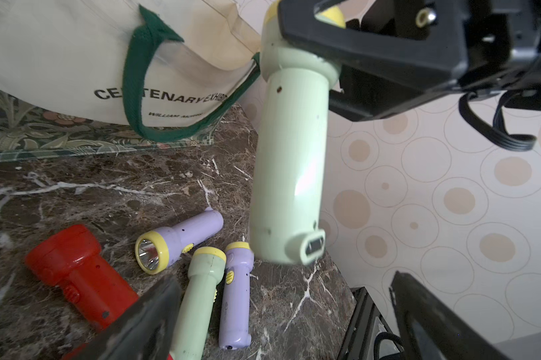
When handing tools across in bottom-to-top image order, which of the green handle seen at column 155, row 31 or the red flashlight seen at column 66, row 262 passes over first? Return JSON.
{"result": "the red flashlight"}
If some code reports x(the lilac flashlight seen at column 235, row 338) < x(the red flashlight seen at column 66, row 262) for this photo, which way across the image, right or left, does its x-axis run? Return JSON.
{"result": "left"}
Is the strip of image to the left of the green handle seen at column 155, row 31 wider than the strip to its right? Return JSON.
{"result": "no"}
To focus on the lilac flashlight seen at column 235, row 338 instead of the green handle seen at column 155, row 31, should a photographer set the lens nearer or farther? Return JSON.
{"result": "farther"}
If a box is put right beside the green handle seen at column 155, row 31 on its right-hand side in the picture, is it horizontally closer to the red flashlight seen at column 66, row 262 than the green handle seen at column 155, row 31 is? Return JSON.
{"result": "no"}
